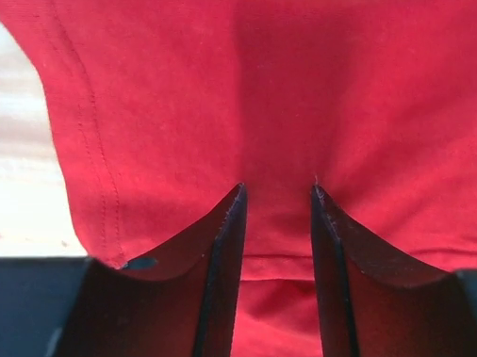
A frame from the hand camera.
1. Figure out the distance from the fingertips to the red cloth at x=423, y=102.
Approx. 7cm
